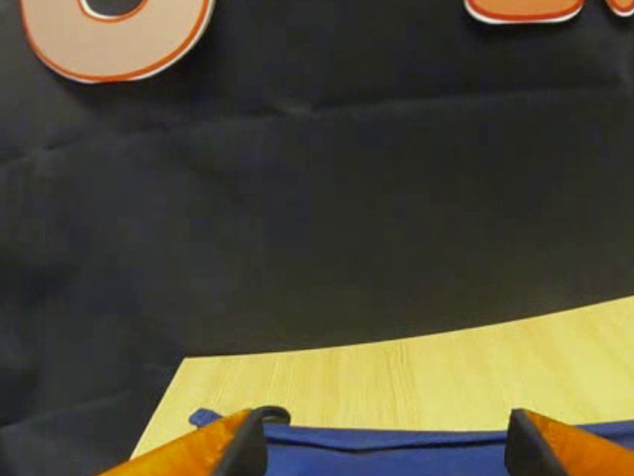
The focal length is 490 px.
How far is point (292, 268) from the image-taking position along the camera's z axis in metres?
0.545

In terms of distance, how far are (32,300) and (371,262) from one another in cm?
44.0

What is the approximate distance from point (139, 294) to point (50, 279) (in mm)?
122

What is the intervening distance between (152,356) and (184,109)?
0.367 meters

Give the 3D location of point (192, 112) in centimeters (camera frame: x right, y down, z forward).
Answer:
(-12.8, -14.1, 45.8)

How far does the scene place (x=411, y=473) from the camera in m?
0.368

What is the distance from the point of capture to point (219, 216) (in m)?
0.516

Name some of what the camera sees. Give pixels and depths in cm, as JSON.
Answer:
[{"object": "wooden table", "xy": [624, 350], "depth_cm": 45.5}]

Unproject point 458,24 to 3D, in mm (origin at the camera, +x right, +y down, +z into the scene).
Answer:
(126, -223, 389)

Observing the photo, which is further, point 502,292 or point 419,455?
point 502,292

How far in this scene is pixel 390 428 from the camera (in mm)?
447

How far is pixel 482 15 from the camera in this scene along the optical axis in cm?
38.0

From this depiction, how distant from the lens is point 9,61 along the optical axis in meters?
0.435

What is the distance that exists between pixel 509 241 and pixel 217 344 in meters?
0.391

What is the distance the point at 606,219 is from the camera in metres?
0.480

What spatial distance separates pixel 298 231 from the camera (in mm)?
520
